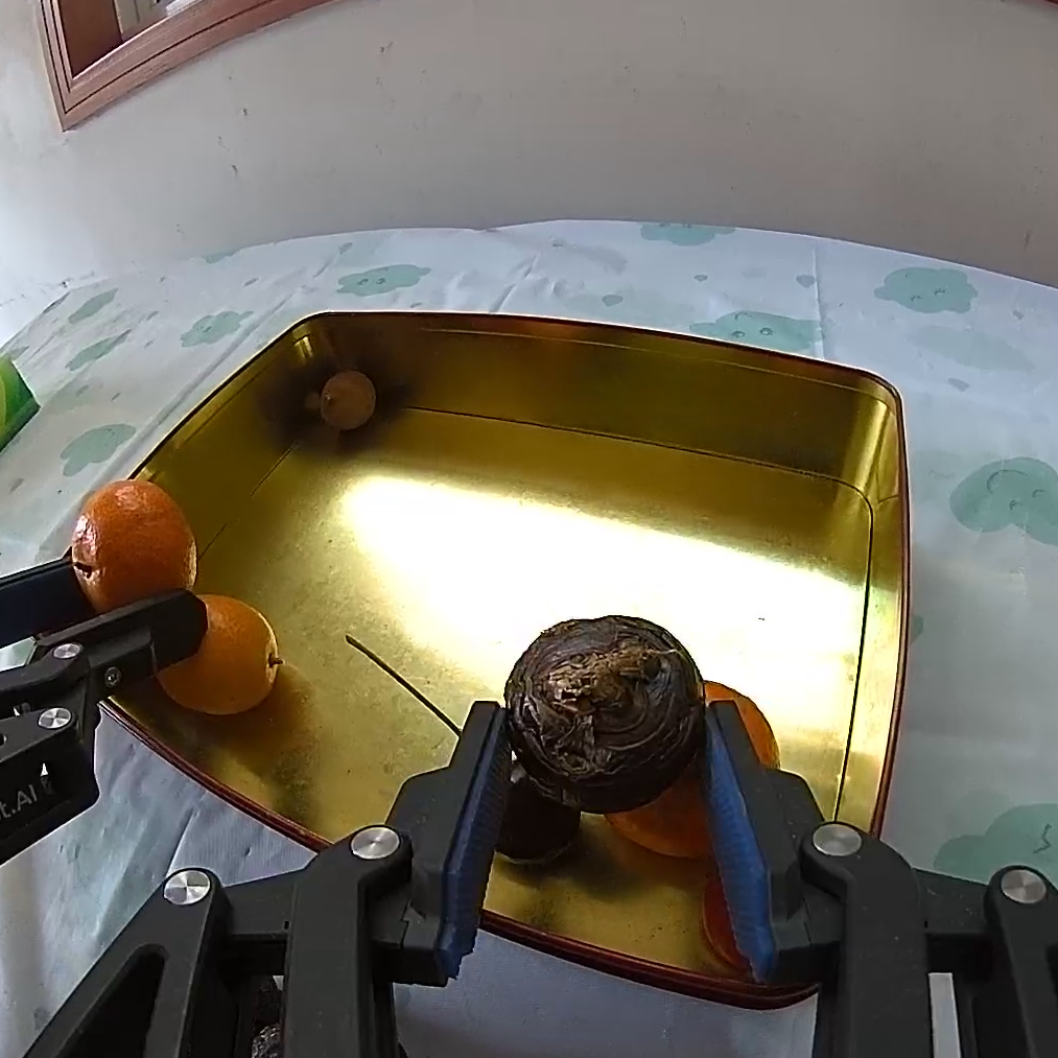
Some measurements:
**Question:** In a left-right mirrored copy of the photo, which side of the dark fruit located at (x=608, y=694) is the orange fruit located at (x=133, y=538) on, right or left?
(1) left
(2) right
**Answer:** 2

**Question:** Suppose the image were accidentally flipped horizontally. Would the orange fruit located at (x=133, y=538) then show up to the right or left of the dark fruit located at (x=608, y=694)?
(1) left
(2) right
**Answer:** 2

